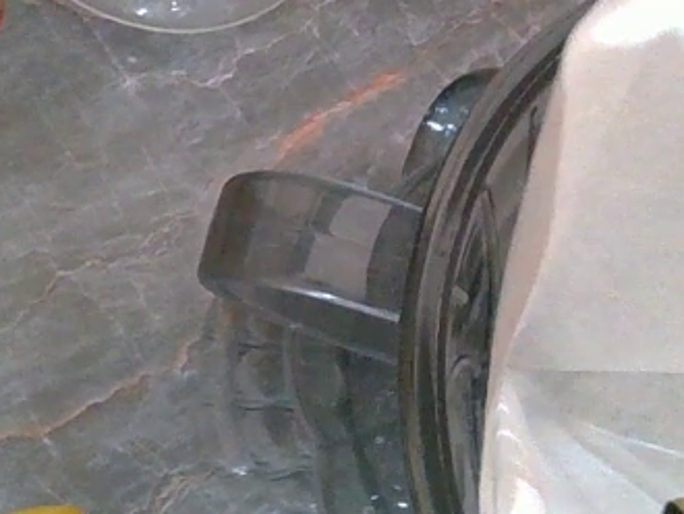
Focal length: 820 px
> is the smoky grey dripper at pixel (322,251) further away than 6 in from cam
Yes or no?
no
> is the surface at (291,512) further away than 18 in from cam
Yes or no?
no
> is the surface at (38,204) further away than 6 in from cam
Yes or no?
yes
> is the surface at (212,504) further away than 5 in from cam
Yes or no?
yes
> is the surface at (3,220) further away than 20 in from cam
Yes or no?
no
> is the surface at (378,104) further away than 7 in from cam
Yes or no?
yes
